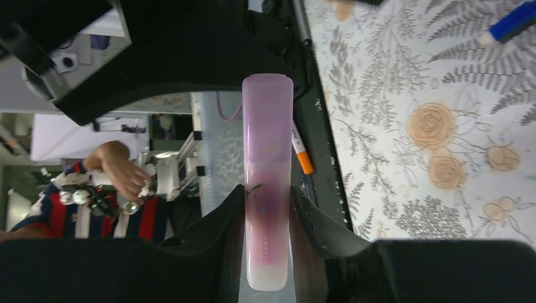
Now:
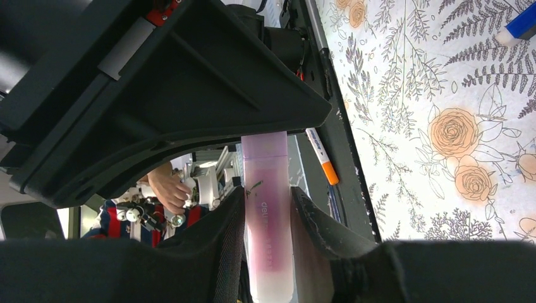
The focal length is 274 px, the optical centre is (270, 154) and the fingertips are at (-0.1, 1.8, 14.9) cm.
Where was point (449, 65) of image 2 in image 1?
[431, 63]
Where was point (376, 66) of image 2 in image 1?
[360, 60]
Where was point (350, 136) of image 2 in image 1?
[328, 126]
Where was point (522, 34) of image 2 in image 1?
[501, 37]
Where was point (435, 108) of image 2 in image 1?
[415, 103]
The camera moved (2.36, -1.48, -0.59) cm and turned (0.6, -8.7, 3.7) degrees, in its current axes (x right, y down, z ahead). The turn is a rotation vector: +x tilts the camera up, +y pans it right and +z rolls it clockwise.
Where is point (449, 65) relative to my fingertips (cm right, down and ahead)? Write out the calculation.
Match in image 1: (431, 63)
Lens distortion: small
With the camera's turn undone = (431, 63) rotated by (-0.6, 8.7, -3.7) degrees = (485, 44)
Parallax in x = 485 - 449 = 36 px
Pixels from centre = 485 - 270 = 215 px
Depth = (focal length × move right - pixels from centre × move ahead) / parallax = (274 × 2.36 - 215 × (-0.59)) / 36 = (646.64 - (-126.85)) / 36 = 773.49 / 36 = 21.5 cm
Right of the camera ≈ 14.2 cm
Down from the camera ≈ -7.1 cm
From the fingertips = (right, down, depth) - fingertips = (14.2, -7.1, 21.5) - (-0.1, 1.8, 14.9) = (14.3, -8.9, 6.6) cm
Between the fingers? no
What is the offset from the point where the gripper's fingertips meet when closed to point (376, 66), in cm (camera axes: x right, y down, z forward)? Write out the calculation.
Match in image 1: (360, 60)
Lens distortion: small
With the camera's turn undone = (360, 60) rotated by (-0.6, 8.7, -3.7) degrees = (402, 50)
Parallax in x = 402 - 376 = 26 px
Pixels from centre = 402 - 270 = 132 px
Depth = (focal length × move right - pixels from centre × move ahead) / parallax = (274 × 2.36 - 132 × (-0.59)) / 26 = (646.64 - (-77.88)) / 26 = 724.52 / 26 = 27.9 cm
Right of the camera = (x - centre x) × depth / focal length = (376 - 270) × 27.9 / 274 = 10.8 cm
Down from the camera = (y - centre y) × depth / focal length = (66 - 154) × 27.9 / 274 = -9.0 cm
From the fingertips = (right, down, depth) - fingertips = (10.8, -9.0, 27.9) - (-0.1, 1.8, 14.9) = (10.9, -10.8, 13.0) cm
Between the fingers? no
